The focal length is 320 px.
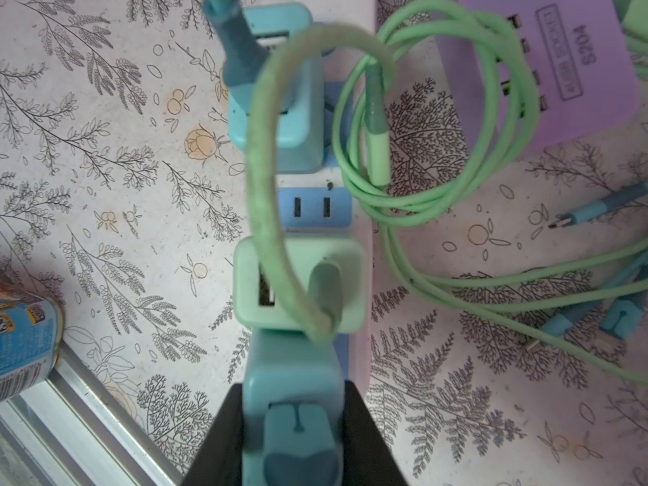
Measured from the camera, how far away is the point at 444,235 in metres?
0.16

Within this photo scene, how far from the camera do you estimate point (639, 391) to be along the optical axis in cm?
16.0

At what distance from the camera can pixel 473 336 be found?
0.536 ft

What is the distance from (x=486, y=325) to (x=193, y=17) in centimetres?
21.5

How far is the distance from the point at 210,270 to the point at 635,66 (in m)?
0.22

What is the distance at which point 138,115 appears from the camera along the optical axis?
0.560 feet

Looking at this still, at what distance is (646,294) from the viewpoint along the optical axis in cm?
15.0

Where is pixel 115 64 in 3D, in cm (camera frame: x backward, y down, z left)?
(-17.0, -9.9, 12.4)

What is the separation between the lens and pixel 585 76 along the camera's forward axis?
0.12 metres

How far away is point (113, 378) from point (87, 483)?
63 millimetres

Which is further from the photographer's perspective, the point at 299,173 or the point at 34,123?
the point at 34,123

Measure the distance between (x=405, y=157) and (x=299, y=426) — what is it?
0.417ft

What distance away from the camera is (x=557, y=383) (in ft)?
0.53

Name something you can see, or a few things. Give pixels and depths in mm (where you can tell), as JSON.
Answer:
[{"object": "mint charger", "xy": [297, 287]}, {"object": "teal charger", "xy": [302, 132], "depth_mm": 90}, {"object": "teal plug", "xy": [291, 387], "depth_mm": 74}]

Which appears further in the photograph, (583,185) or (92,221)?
(92,221)

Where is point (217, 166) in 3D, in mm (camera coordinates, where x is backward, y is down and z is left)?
(-169, -40, 60)

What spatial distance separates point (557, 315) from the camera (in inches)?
6.03
